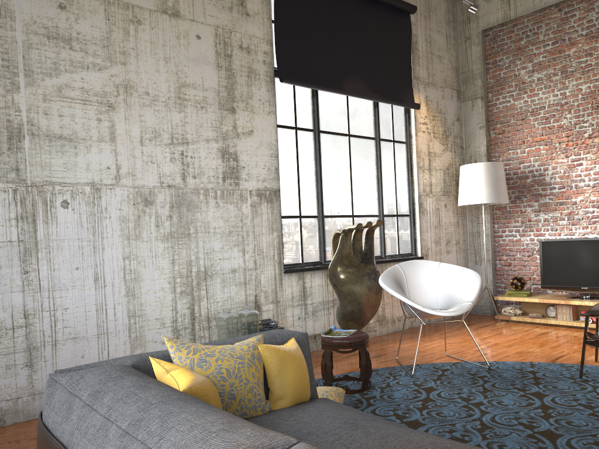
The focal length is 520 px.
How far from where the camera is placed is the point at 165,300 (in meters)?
4.83

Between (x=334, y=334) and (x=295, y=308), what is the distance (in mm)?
1451

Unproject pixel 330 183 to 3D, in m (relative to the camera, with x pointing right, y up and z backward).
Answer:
(0.39, 0.71, -6.41)

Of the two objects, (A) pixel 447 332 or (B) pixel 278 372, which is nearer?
(B) pixel 278 372

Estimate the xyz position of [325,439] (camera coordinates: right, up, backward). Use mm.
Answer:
(92, -703, -1838)

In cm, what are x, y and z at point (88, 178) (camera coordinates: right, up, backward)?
(-180, 54, -440)

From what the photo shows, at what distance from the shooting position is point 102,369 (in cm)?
201

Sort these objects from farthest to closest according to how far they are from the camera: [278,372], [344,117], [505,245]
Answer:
[505,245] → [344,117] → [278,372]

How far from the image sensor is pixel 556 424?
11.3ft

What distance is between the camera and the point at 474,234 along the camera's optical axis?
8.11 meters

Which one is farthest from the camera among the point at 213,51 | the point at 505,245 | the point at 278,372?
the point at 505,245

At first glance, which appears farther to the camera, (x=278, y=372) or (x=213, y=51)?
(x=213, y=51)

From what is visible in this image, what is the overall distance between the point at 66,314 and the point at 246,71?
3.02 meters

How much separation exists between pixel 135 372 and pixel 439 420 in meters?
2.40

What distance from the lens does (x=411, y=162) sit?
7.41 meters

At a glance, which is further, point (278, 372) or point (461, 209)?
point (461, 209)

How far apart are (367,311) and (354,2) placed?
154 inches

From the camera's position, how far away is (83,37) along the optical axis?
441 centimetres

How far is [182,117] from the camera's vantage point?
5.00 metres

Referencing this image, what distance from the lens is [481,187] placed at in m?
7.10

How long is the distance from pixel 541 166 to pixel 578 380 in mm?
3895

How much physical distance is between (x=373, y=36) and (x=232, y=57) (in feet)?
7.63

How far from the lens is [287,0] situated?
5.86m
